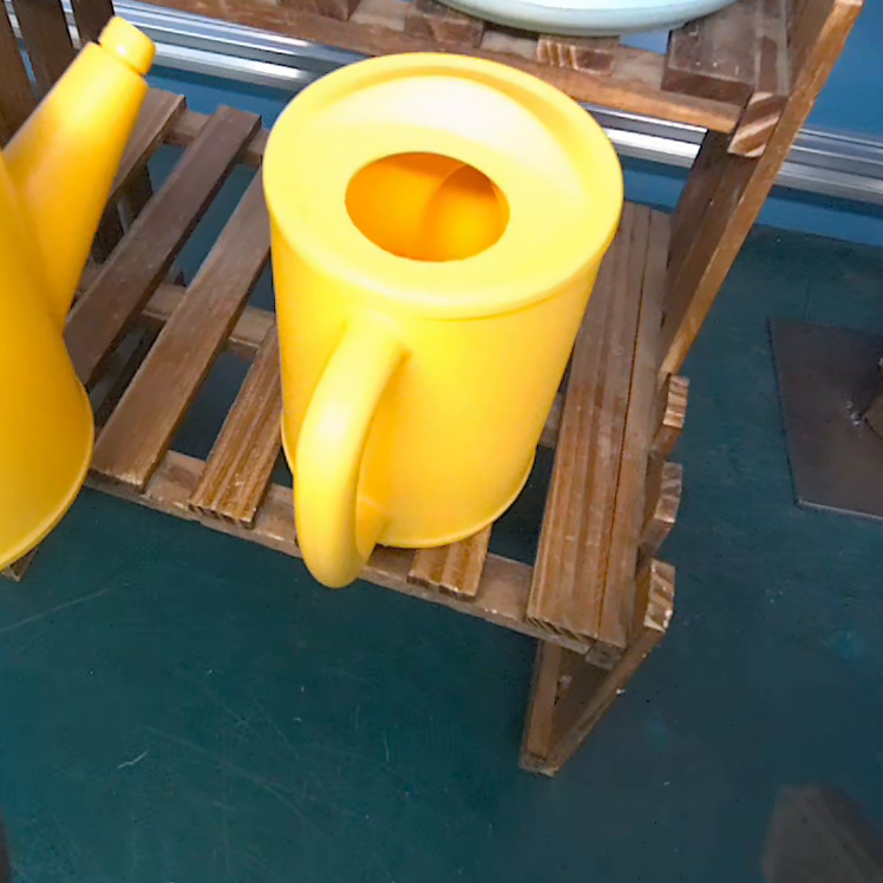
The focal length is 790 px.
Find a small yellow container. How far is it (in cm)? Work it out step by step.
Pixel: (438, 176)
Edge pixels: (432, 55), (470, 533)
Size in the image = sqrt((470 - 432)^2 + (533 - 55)^2) = 480 px
Real size ≈ 14.1 cm
Distance from the camera = focal length * real size / size in the image = 790 * 14.1 / 480 = 23.2 cm
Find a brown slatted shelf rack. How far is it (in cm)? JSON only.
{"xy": [738, 78], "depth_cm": 23.2}
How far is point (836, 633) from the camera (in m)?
0.423
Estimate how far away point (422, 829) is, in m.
0.366
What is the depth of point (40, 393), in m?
0.228
